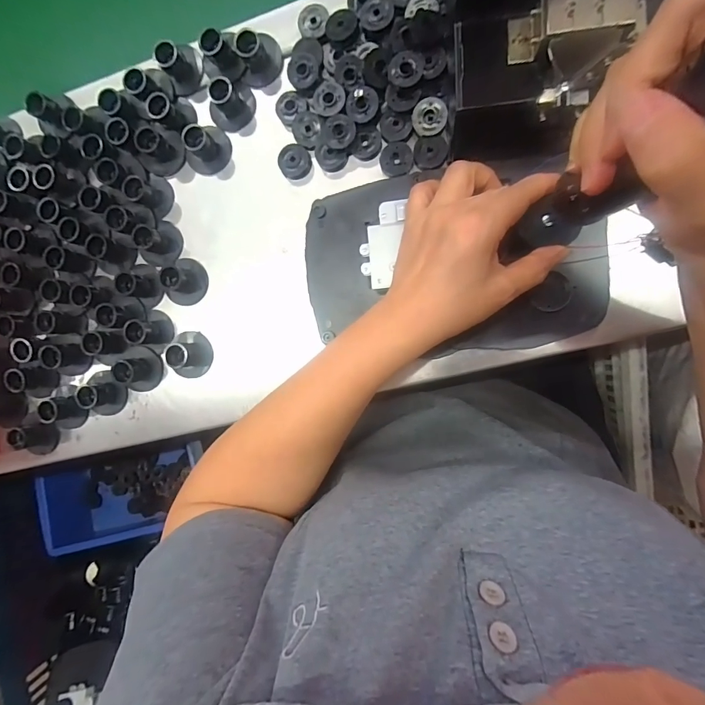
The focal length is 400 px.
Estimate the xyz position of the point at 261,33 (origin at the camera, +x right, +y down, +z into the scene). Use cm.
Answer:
(-7.7, -26.8, 33.8)

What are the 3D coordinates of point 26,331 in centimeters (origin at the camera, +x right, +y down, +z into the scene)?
(-30.3, -2.0, 37.5)

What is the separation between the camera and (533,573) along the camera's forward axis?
8.66 inches

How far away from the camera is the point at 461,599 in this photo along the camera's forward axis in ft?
0.68

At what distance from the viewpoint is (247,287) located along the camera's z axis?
764 mm

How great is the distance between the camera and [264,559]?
0.25 meters

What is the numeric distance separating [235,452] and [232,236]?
0.54 m

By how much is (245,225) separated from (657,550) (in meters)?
0.72

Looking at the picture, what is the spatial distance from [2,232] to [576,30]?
0.47m

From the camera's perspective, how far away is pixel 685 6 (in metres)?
0.13

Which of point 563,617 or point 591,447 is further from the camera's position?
point 591,447

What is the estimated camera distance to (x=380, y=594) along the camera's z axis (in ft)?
0.68

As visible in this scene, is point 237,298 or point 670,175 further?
point 237,298

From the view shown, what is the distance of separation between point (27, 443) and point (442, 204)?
423 millimetres

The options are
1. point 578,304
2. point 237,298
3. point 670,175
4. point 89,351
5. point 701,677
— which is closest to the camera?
point 670,175

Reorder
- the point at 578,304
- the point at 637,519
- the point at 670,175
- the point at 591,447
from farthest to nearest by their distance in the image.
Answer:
the point at 591,447 → the point at 578,304 → the point at 637,519 → the point at 670,175

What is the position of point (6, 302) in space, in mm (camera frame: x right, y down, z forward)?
(-324, -47, 378)

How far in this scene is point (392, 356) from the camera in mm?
268

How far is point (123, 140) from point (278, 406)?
10.78 inches

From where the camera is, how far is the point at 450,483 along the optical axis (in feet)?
0.91

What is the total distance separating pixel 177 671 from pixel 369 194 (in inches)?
12.83

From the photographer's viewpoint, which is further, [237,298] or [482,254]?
[237,298]

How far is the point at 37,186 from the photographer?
1.176 feet
